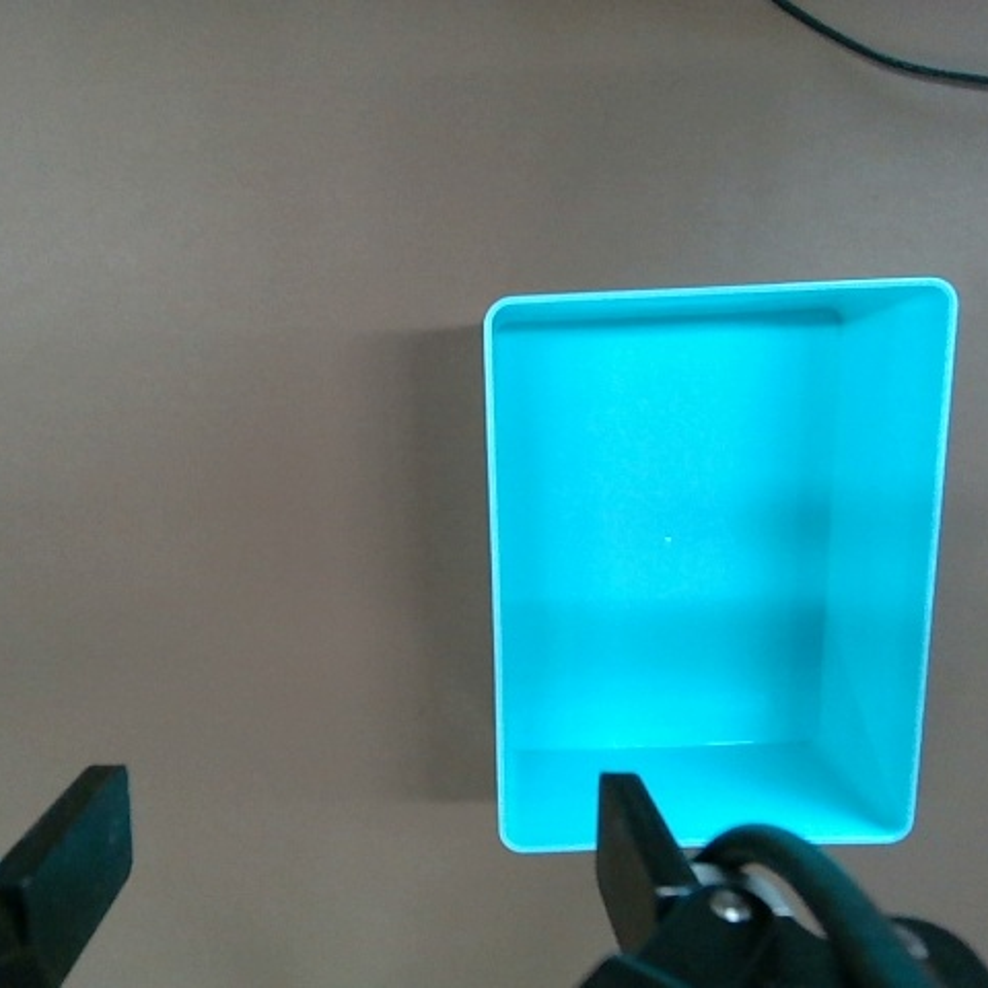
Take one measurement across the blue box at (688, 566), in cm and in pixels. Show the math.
Physical span ≈ 25.5 cm
Edges: (493, 572), (936, 559)
Span in pixels = √((936 − 493)² + (572 − 559)²) = 443 px
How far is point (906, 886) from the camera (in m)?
0.574
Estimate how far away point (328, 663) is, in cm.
55.4
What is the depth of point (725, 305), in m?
0.457
